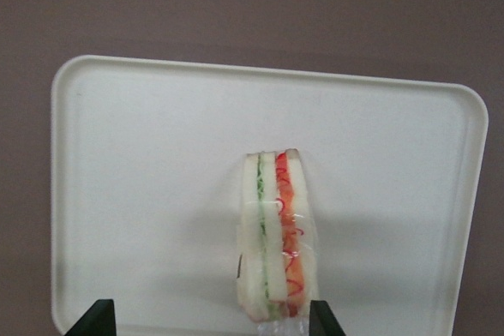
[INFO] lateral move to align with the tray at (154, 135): Left 6 centimetres
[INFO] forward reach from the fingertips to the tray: 15 centimetres
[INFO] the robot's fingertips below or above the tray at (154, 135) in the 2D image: Below
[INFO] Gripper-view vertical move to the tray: Up
